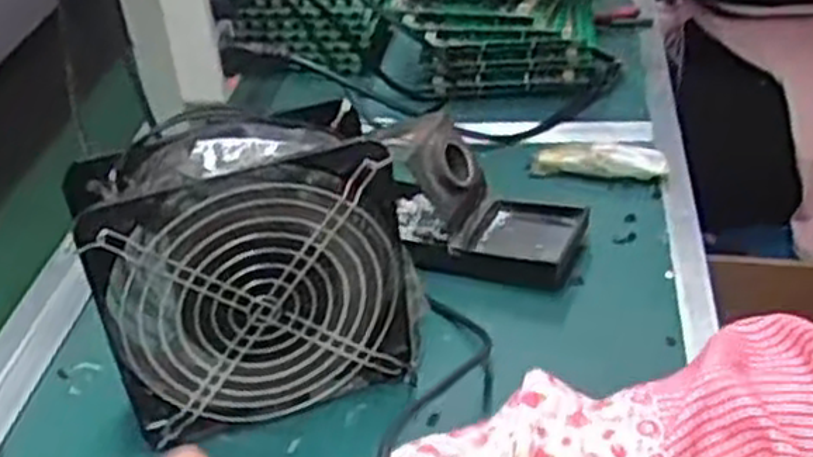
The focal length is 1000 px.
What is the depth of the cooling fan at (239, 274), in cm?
50.7
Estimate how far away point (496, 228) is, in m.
0.583
